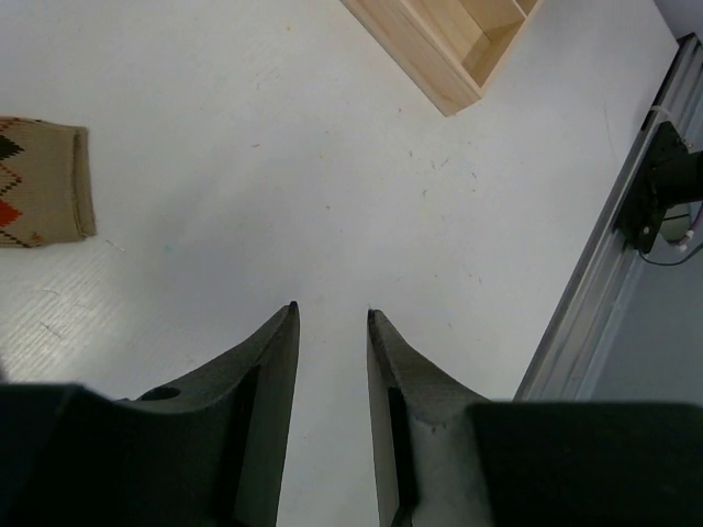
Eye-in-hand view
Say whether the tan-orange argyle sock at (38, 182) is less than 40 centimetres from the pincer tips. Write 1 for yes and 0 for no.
1
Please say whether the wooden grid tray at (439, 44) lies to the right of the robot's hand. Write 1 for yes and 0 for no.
1
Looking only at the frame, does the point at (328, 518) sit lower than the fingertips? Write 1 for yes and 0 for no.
1.
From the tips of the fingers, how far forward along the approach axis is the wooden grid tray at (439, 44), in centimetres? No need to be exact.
29 centimetres.
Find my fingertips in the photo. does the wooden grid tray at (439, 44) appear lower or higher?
Higher.
